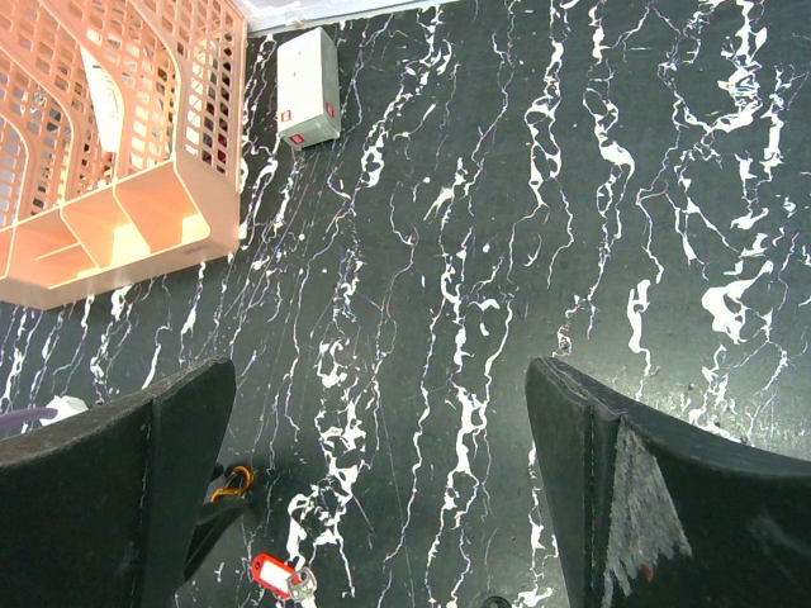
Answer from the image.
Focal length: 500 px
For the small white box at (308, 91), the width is 62 mm.
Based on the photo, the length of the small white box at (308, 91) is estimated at 119 mm.
